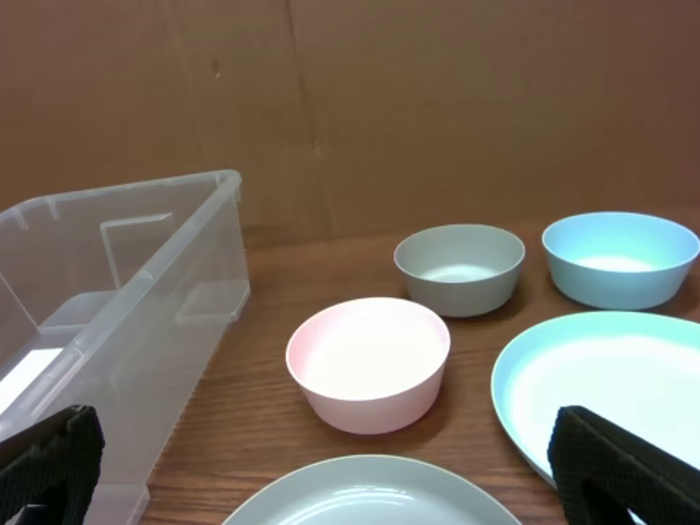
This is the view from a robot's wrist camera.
For the plate at column 350, row 489, what's the left/right correction for the gripper? Reply in plain English.

Centering the tool tip on the plate at column 350, row 489 calls for a sideways translation of 1.8 cm to the right.

Lateral shift needed to align the end effector with the bowl at column 368, row 350? Reply in plain English.

I need to move sideways to line up with the bowl at column 368, row 350, and the move is 3.9 cm to the right.

Camera-to-bowl at column 368, row 350 range? Reply in plain English.

From the viewpoint of this photo, the bowl at column 368, row 350 is 39.3 cm away.

